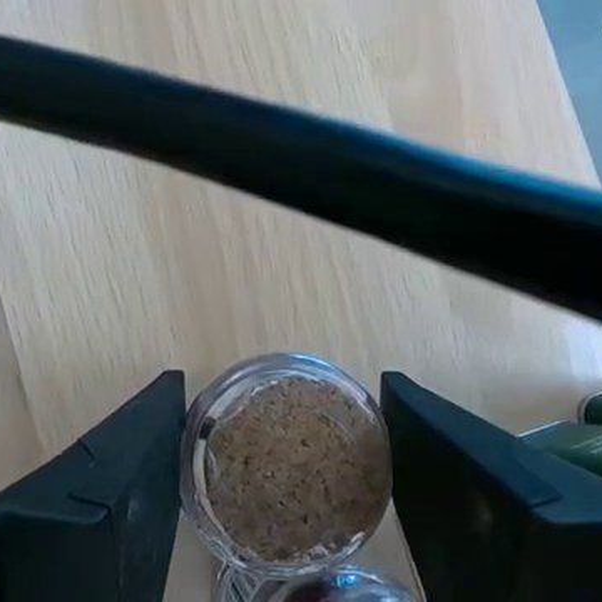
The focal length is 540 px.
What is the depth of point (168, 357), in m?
0.14
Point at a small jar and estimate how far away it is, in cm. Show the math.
Position in the image: (286, 477)
Edge pixels: (181, 465), (388, 465)
Size in pixels = 388 - 181 = 207 px
Actual size ~ 3.6 cm
Distance = focal length * actual size / size in pixels = 540 * 3.6 / 207 = 9.4 cm
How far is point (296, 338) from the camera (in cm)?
14.9
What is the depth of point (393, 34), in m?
0.16
